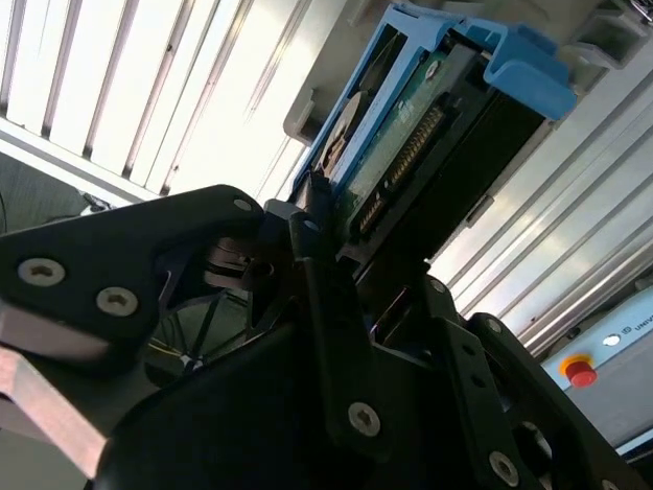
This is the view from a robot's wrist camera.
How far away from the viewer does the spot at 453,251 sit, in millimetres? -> 448
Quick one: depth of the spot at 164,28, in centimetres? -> 34.2
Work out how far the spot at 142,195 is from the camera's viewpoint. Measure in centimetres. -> 42.3
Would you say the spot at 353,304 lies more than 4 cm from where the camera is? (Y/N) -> Y.
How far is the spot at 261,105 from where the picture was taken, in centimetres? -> 37.3
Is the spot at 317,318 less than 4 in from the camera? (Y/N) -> Y.
